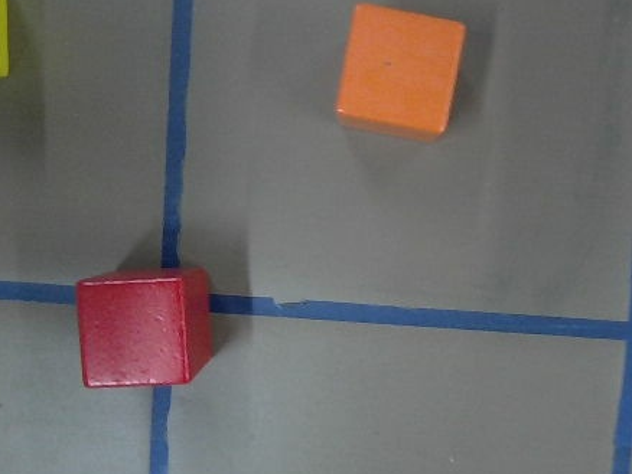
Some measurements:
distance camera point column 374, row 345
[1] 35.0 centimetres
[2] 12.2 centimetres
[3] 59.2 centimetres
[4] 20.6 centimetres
1
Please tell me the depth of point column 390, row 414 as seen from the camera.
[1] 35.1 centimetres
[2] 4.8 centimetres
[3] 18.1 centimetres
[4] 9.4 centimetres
1
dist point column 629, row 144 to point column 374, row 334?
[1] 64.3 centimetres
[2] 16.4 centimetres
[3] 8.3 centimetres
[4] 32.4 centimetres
2
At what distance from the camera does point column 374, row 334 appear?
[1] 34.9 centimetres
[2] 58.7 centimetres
1
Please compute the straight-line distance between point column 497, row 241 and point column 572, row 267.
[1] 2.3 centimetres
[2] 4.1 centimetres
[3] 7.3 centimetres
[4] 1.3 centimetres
2
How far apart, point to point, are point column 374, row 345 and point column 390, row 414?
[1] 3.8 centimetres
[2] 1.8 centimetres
1
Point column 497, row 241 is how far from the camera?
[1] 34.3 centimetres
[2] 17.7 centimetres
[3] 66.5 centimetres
1
